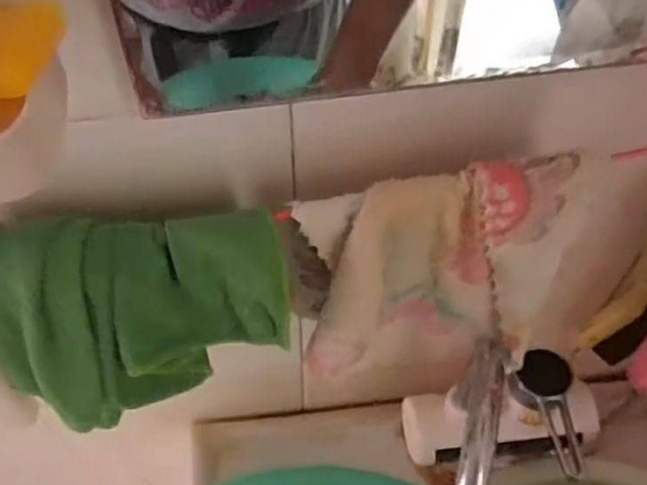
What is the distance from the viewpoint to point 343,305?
0.365 meters

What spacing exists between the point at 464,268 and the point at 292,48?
1.866ft

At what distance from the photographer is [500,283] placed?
39.2 centimetres

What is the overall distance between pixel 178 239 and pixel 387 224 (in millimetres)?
110

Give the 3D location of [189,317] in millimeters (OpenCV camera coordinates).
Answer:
(-77, 43, 365)

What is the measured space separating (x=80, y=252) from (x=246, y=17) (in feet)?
1.791

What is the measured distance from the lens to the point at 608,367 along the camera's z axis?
547 millimetres

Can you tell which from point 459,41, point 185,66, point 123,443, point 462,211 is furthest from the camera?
point 459,41

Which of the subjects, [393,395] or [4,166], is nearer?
[4,166]

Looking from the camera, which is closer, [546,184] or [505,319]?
[546,184]

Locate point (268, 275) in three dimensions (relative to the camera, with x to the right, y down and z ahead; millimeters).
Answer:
(-29, 18, 341)

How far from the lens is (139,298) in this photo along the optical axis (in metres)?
0.345

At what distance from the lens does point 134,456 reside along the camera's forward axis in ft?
2.558

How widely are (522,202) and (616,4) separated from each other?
0.673m

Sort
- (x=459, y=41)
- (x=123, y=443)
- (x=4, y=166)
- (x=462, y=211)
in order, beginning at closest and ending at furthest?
(x=4, y=166) < (x=462, y=211) < (x=123, y=443) < (x=459, y=41)

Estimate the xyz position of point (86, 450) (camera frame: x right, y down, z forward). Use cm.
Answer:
(-29.2, 25.6, 76.8)

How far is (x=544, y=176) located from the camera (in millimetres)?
334

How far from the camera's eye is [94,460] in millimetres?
765

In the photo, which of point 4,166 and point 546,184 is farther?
point 546,184

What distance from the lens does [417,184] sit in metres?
0.336

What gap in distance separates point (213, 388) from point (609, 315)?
19.16 inches

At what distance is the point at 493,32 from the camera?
176.4 centimetres

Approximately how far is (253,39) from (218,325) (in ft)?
1.854
